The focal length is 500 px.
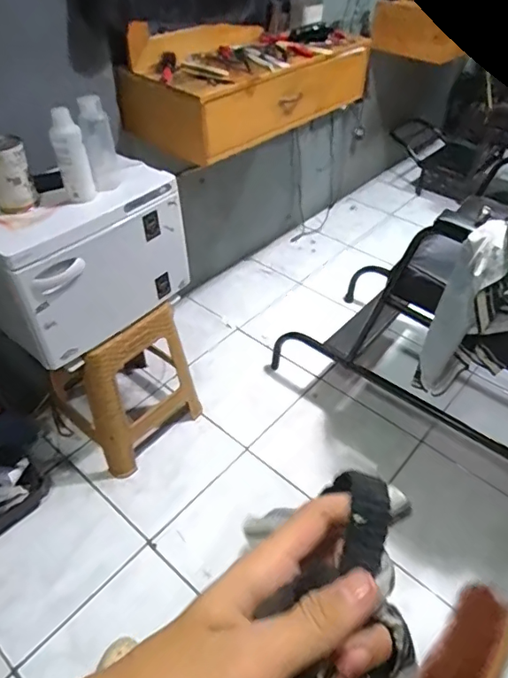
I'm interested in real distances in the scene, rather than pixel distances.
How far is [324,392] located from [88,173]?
3.403 feet

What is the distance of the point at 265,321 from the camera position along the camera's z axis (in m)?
2.011

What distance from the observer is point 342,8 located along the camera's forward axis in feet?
6.783

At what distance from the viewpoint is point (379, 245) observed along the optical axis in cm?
235.9

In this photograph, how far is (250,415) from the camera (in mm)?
1691

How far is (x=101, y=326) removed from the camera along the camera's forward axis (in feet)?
3.999

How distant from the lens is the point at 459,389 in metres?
1.707

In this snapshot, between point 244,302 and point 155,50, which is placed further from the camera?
point 244,302

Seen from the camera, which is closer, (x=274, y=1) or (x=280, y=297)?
(x=274, y=1)

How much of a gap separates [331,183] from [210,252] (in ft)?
2.217

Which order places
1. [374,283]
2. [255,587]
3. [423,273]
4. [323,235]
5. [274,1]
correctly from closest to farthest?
[255,587] < [423,273] < [274,1] < [374,283] < [323,235]

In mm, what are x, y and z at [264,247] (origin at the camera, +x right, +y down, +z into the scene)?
(51, -457, 2485)

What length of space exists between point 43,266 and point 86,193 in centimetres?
21.7

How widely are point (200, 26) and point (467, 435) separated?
4.999 ft

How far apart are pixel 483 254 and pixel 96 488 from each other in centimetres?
117.8

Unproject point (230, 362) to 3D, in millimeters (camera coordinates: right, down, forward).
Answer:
(-86, 86, 1836)

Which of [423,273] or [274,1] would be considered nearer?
[423,273]

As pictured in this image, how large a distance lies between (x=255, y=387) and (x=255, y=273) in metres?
0.682

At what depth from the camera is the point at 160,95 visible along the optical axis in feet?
4.453

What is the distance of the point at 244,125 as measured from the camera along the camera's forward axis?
4.628 feet

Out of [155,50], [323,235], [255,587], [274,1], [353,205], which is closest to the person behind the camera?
[255,587]

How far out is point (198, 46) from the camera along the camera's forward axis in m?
1.515

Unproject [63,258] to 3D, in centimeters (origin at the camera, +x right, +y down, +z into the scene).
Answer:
(-40.1, -17.0, 104.6)
